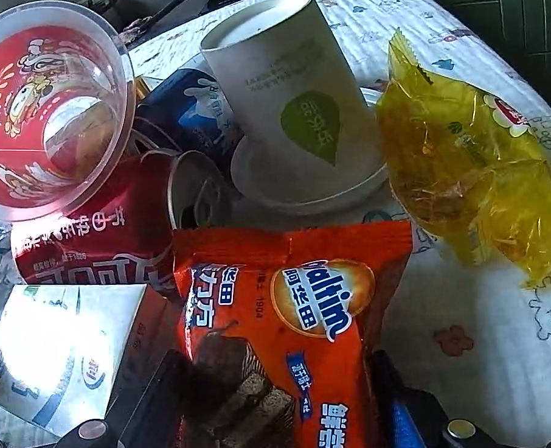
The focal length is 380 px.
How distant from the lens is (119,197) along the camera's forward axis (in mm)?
139

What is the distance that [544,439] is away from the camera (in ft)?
0.26

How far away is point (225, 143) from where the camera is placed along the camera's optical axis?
20.2 cm

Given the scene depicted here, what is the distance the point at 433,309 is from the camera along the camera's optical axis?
0.414ft

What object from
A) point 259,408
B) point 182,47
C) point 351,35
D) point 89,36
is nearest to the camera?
point 259,408

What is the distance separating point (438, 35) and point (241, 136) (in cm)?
20.4

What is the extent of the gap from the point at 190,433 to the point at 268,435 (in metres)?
0.02

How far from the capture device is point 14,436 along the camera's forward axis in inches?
5.99

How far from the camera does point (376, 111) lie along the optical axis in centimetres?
16.0

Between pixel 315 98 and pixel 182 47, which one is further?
pixel 182 47

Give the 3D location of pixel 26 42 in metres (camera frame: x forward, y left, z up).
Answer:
(0.119, 0.104, 0.080)

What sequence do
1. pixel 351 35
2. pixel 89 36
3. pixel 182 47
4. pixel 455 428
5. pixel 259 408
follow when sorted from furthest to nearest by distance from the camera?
1. pixel 182 47
2. pixel 351 35
3. pixel 89 36
4. pixel 259 408
5. pixel 455 428

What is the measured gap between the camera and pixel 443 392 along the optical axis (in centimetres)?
10.5

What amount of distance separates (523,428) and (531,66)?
0.92 metres

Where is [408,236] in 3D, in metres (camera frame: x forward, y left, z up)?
(0.112, -0.041, -0.003)

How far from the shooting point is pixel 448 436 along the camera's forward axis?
0.07 meters

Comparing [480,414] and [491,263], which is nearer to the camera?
[480,414]

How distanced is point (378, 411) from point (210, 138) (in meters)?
0.15

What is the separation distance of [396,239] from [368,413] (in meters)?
0.05

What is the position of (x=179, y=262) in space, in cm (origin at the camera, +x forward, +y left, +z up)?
(11.9, 3.1, -1.2)

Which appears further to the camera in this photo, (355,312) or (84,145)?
(84,145)

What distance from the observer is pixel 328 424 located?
0.09 meters

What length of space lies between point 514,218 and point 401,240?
0.151 feet
